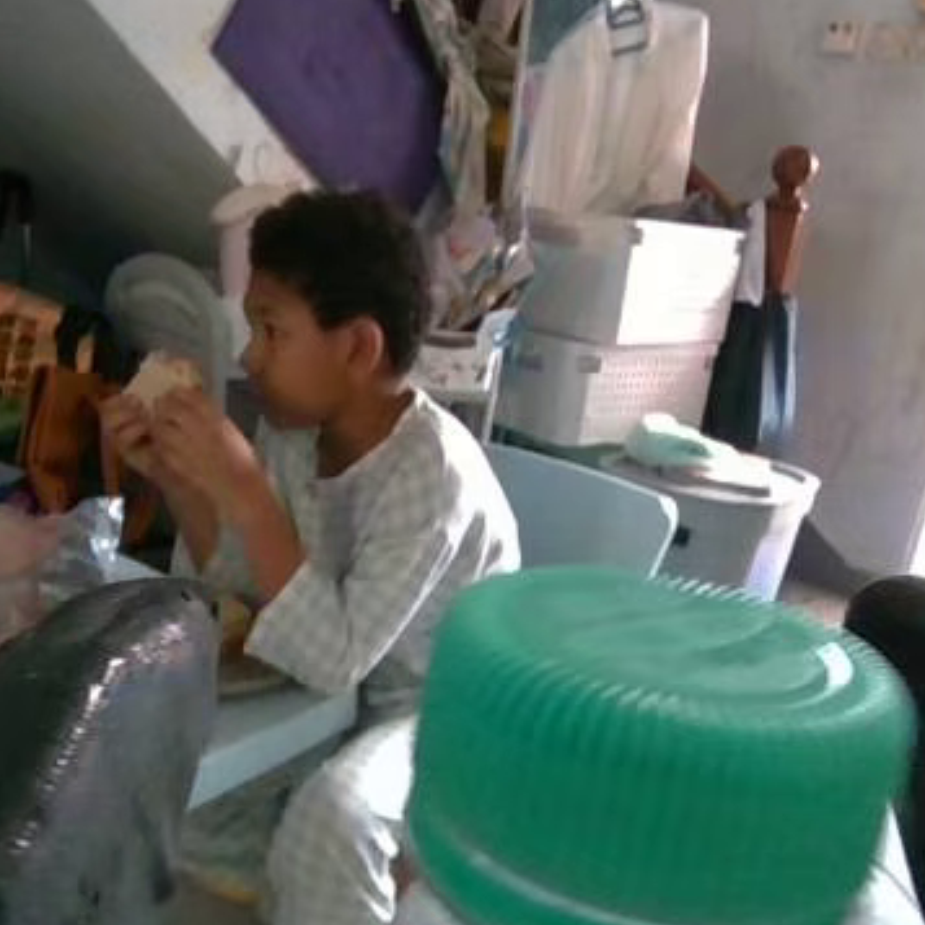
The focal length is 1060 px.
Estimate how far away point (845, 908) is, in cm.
6.8
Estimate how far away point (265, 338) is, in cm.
105.5
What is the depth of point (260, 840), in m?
1.258
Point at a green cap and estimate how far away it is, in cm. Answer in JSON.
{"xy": [662, 765], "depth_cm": 6.4}
